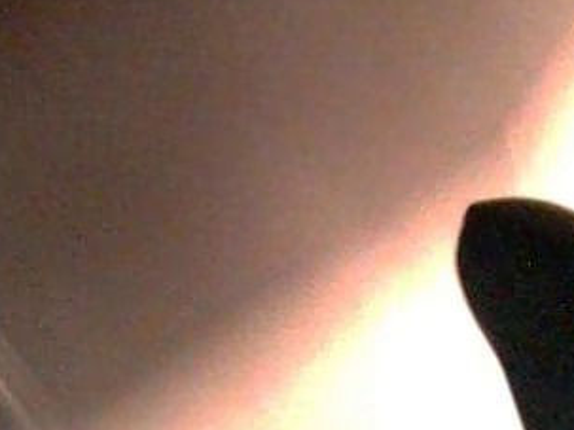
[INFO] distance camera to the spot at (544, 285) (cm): 8.8
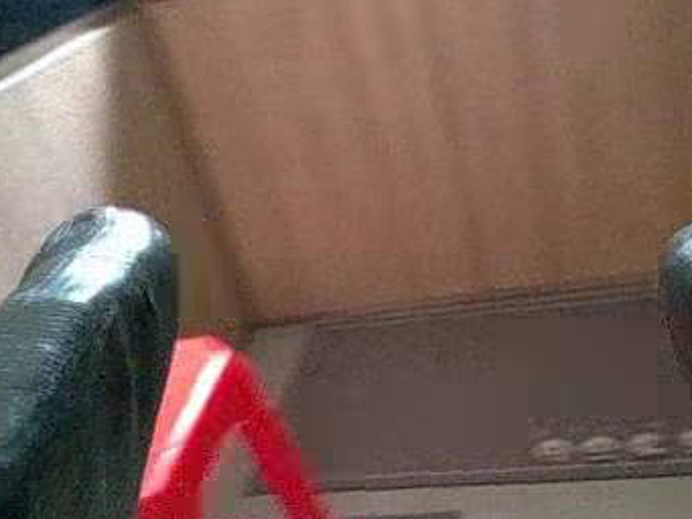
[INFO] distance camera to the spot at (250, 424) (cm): 78.5
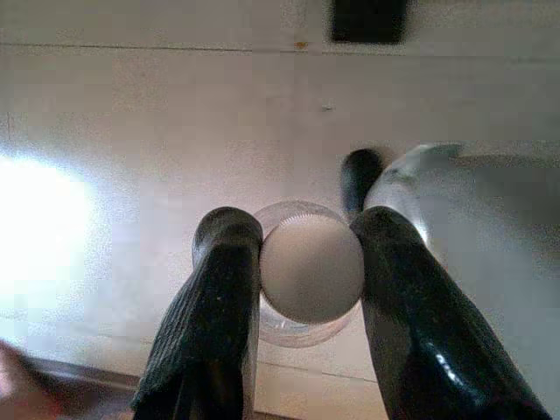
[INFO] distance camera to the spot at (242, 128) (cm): 63.7
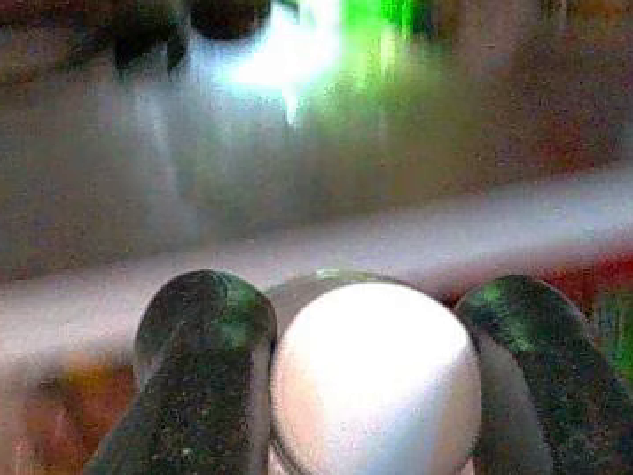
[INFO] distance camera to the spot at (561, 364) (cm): 7.4
